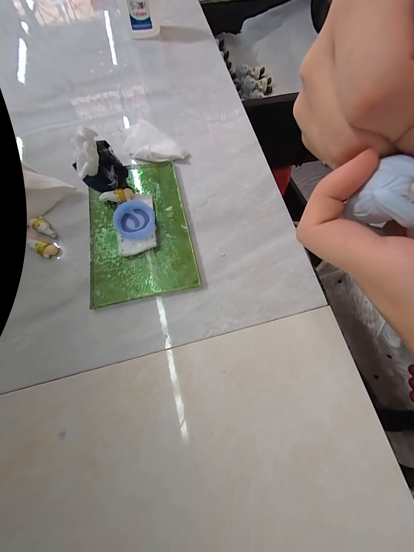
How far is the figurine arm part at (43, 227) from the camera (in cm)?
13.8
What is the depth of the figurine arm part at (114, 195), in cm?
13.6
